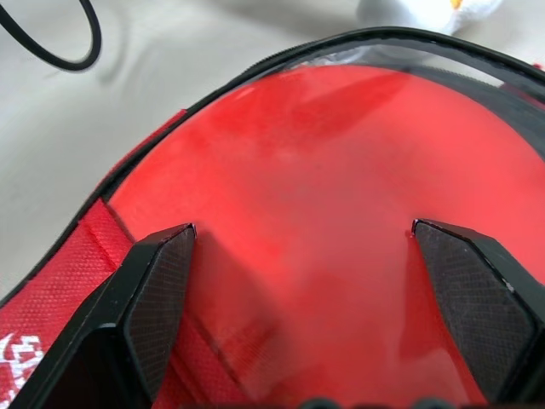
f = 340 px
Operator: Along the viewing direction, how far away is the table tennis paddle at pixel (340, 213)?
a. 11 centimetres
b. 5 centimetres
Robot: a.
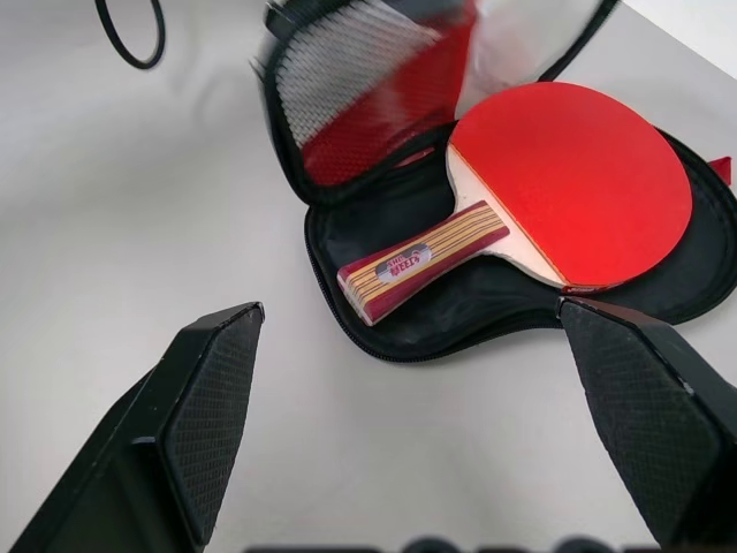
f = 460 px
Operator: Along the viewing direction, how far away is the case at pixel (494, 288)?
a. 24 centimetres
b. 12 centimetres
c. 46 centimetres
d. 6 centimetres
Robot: a.
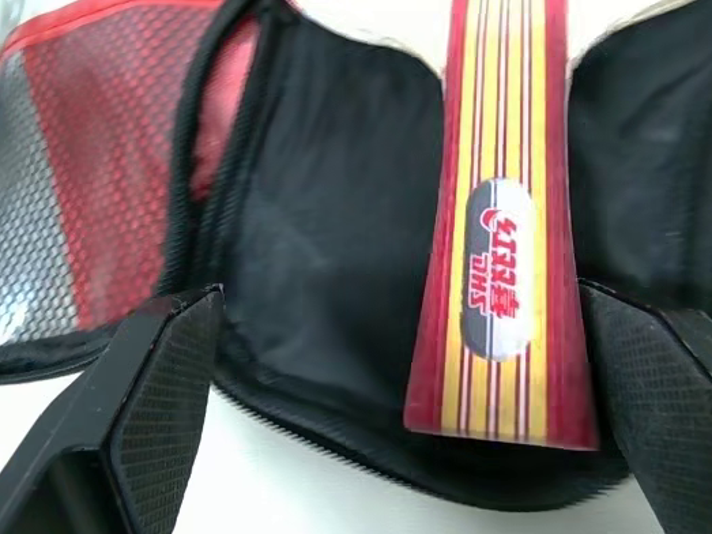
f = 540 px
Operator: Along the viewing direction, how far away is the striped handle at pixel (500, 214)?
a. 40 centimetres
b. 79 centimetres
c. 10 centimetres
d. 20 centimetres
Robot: c.
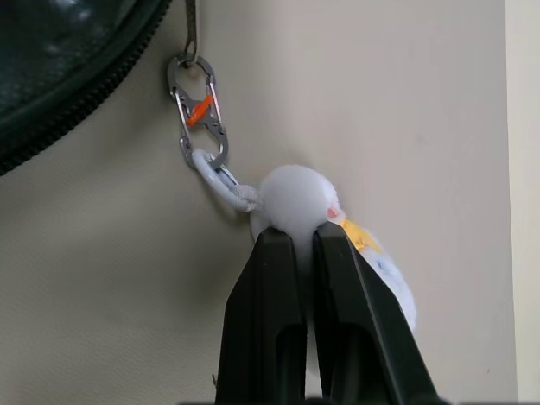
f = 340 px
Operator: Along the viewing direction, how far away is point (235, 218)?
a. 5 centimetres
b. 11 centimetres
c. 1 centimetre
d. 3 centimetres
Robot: b.
